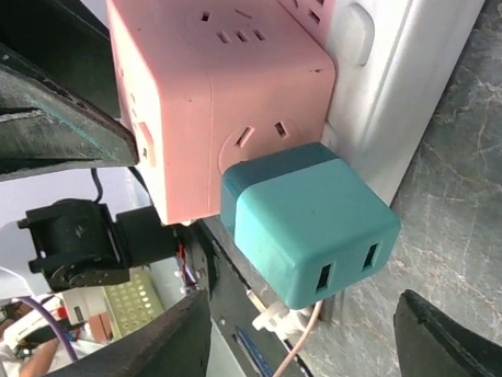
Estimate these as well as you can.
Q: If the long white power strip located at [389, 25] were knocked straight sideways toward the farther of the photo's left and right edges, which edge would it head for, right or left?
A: left
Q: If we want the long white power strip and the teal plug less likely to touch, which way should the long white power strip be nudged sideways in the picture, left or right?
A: right
